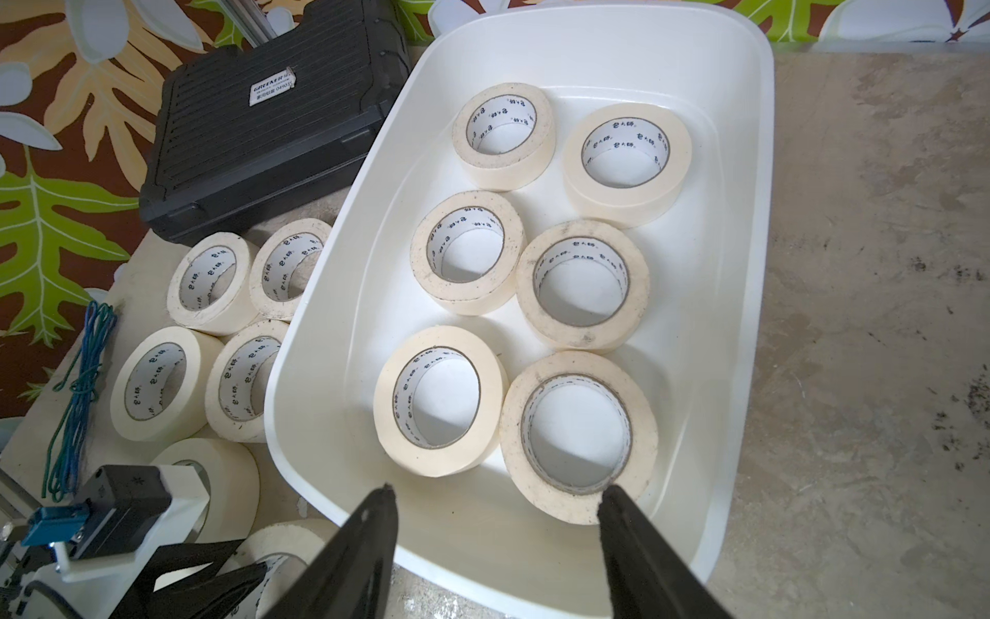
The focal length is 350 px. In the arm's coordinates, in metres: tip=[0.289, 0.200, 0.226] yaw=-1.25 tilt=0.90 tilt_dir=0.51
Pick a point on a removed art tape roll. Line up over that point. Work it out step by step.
Removed art tape roll: at (568, 501)
Spot straight below the gripper: (549, 486)
Offset right in the image ~ 0.014 m
Offset up in the image ~ -0.009 m
Image right, in the arm's axes = (cos(yaw), sin(yaw)) = (cos(-1.25), sin(-1.25)) = (0.315, -0.949)
Image up, in the arm's axes = (-sin(yaw), cos(yaw)) = (0.949, 0.315)
Move = offset right * image right + offset up * image up = 0.014 * (0.315, -0.949) + (-0.009) * (0.949, 0.315) = (-0.004, -0.016) m
Target = tip + move = (0.289, 0.200) + (-0.004, -0.016) = (0.285, 0.184) m
Length of the move = sqrt((-0.004)**2 + (-0.016)**2) = 0.016 m
Lined up before the move (within 0.02 m)? 0.016 < 0.02, so yes
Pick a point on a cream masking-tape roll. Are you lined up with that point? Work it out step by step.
Cream masking-tape roll: at (627, 151)
Spot straight below the gripper: (549, 486)
Offset right in the image ~ 0.099 m
Offset up in the image ~ 0.307 m
Image right, in the arm's axes = (cos(yaw), sin(yaw)) = (cos(-1.25), sin(-1.25)) = (0.315, -0.949)
Image up, in the arm's axes = (-sin(yaw), cos(yaw)) = (0.949, 0.315)
Move = offset right * image right + offset up * image up = 0.099 * (0.315, -0.949) + 0.307 * (0.949, 0.315) = (0.323, 0.003) m
Target = tip + move = (0.289, 0.200) + (0.323, 0.003) = (0.612, 0.203) m
Length of the move = sqrt(0.323**2 + 0.003**2) = 0.323 m
Lined up (within 0.02 m)? 0.323 >= 0.02, so no
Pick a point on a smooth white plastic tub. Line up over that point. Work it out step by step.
Smooth white plastic tub: at (682, 56)
Spot straight below the gripper: (549, 486)
Offset right in the image ~ 0.148 m
Offset up in the image ~ 0.351 m
Image right, in the arm's axes = (cos(yaw), sin(yaw)) = (cos(-1.25), sin(-1.25)) = (0.315, -0.949)
Image up, in the arm's axes = (-sin(yaw), cos(yaw)) = (0.949, 0.315)
Move = offset right * image right + offset up * image up = 0.148 * (0.315, -0.949) + 0.351 * (0.949, 0.315) = (0.380, -0.030) m
Target = tip + move = (0.289, 0.200) + (0.380, -0.030) = (0.669, 0.170) m
Length of the move = sqrt(0.380**2 + (-0.030)**2) = 0.381 m
Lined up before the move (within 0.02 m)? 0.381 >= 0.02, so no
